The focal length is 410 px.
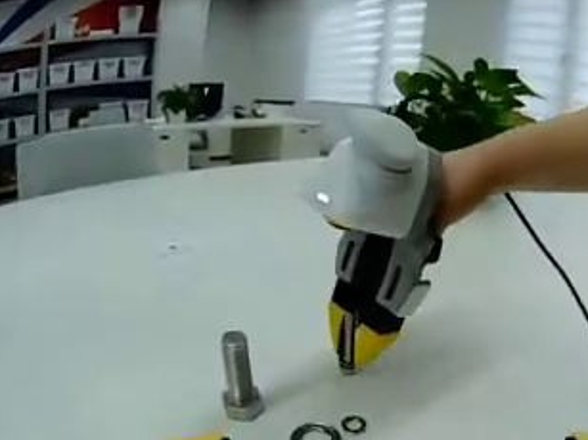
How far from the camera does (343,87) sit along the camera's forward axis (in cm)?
352.5

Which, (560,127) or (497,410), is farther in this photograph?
(497,410)

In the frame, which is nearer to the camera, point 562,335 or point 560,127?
point 560,127

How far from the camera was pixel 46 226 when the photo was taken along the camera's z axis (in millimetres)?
708

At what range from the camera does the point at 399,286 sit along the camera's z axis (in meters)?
0.28

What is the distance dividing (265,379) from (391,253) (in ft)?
0.50

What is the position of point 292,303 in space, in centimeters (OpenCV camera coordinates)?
(-0.3, 9.3, 45.3)

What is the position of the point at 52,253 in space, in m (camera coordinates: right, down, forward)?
(-0.402, 0.041, 0.582)

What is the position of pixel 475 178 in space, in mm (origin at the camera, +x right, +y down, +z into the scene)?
(128, -32, 268)

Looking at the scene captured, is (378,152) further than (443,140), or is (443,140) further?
(443,140)

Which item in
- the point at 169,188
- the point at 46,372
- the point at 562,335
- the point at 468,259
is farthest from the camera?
the point at 169,188

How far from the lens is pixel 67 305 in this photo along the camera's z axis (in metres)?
0.43

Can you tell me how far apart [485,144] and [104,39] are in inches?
173.78

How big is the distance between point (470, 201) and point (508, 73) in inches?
27.98

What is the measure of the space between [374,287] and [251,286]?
20.9 centimetres

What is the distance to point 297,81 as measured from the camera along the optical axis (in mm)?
4127

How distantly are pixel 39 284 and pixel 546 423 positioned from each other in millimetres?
609

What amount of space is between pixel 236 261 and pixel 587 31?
2313 mm

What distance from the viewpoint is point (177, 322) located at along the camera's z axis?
1.333ft

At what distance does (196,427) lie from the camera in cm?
26.8

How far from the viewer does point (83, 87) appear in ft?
11.89

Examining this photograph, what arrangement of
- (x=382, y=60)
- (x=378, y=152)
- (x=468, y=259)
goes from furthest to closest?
1. (x=382, y=60)
2. (x=468, y=259)
3. (x=378, y=152)

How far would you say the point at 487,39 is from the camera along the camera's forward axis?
2246mm
